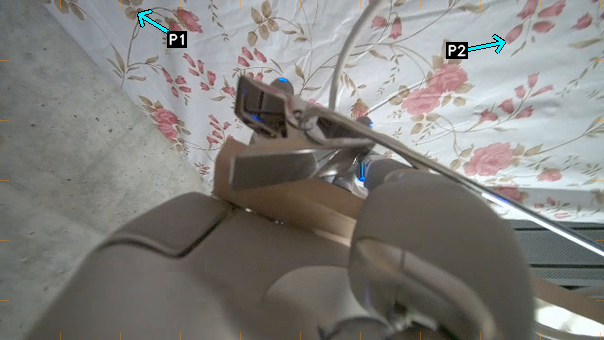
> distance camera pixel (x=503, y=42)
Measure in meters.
0.294
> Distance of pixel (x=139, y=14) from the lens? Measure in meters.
0.335
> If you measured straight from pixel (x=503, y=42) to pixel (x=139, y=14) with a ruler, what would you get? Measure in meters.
0.549
